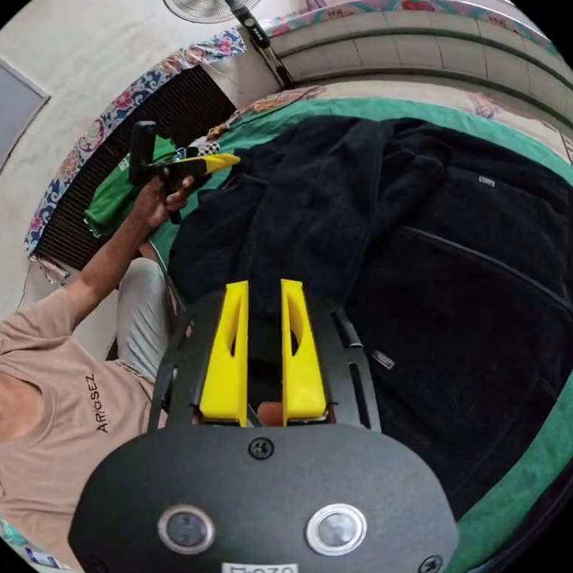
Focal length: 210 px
Estimate the distance from the camera to point x=279, y=166.
=> 22.0in
Could you estimate how far point x=445, y=350 is from the camera?
=> 9.5in
Estimate depth: point x=313, y=229.
=> 16.4in
How far away does point x=440, y=163 sit from the point where this was shot?
=> 13.3in
Give me the depth of point x=169, y=149.
=> 26.8in
How far off is point x=440, y=163 from point x=313, y=229?
=> 12.7in
What depth does the camera see point x=360, y=441 at?
=> 1.9in
